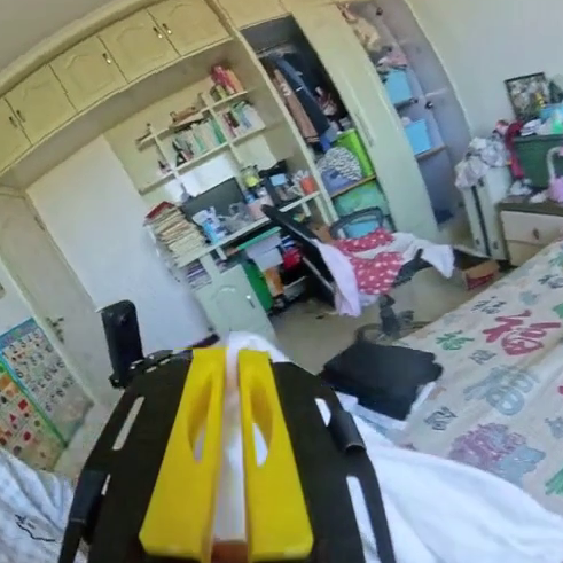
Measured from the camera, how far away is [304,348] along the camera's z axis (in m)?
2.085

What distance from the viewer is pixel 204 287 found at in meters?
2.203

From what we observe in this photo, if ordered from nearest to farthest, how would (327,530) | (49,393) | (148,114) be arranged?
1. (327,530)
2. (49,393)
3. (148,114)

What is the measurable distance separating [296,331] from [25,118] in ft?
8.299

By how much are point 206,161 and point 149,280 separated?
108.9 cm

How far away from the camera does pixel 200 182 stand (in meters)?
2.516

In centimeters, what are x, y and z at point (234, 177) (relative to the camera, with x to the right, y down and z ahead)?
(-34.3, -81.7, 246.3)

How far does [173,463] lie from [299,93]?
2.502 m

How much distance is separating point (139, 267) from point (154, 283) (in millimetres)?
187

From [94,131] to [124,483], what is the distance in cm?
284.3

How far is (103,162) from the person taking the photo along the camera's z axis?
2.362m

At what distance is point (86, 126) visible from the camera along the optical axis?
6.643 feet

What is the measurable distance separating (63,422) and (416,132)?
3.213 metres

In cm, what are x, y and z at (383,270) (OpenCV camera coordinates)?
(39.4, -5.4, 123.9)

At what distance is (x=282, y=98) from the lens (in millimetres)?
2144

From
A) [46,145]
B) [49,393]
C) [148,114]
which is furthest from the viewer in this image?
[148,114]

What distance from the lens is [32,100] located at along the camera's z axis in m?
1.699

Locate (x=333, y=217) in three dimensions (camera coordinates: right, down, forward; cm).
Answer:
(36.4, -45.5, 228.2)

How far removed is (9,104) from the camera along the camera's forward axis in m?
1.649

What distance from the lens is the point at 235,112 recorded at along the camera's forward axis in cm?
242.2

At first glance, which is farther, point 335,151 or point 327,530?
point 335,151

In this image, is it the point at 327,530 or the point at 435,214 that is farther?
the point at 435,214

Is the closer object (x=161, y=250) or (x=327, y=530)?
(x=327, y=530)
